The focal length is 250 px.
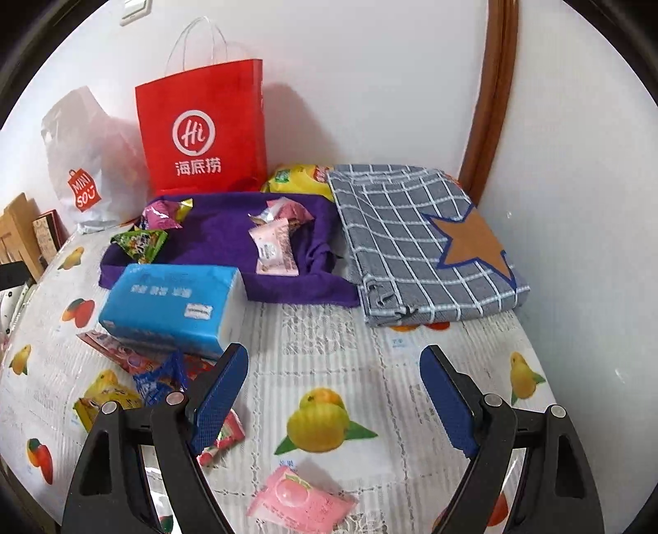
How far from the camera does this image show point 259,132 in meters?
0.372

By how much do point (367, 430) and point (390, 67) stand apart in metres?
0.591

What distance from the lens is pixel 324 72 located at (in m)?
0.371

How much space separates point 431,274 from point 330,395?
19.6 cm

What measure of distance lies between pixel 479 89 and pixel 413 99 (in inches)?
6.88

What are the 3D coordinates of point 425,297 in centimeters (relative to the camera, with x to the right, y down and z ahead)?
(10.3, 2.0, 27.1)

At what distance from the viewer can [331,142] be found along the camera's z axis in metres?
0.478

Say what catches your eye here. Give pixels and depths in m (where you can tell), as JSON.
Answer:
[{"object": "yellow chip bag", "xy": [300, 178], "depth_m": 0.438}, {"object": "purple cloth tray", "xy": [222, 238], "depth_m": 0.361}, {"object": "blue tissue pack", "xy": [173, 304], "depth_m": 0.199}, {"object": "star", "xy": [473, 242], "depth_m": 0.355}, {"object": "pink peach packet", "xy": [300, 499]}, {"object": "fruit-print tablecloth", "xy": [350, 341], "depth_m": 0.259}]

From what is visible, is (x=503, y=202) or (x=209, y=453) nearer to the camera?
(x=209, y=453)

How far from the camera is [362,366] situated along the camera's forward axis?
0.239 m

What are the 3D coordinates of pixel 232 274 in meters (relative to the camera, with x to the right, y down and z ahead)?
(-0.100, -0.005, 0.236)

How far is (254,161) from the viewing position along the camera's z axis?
37.6cm

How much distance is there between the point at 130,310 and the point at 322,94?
0.485 metres

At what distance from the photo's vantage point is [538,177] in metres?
0.329

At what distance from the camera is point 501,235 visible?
1.518 ft

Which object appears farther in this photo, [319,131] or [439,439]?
[319,131]

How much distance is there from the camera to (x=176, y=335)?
0.186 m

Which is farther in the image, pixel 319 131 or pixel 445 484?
pixel 319 131
